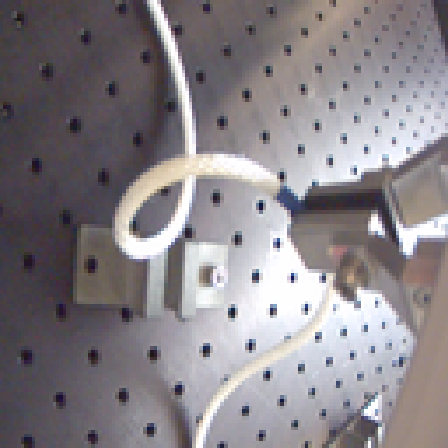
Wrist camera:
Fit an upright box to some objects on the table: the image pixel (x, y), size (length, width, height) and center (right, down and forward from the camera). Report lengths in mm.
1. gray metal bracket: [190, 278]; [88, 30, 28]; [-30, 20, 184] mm

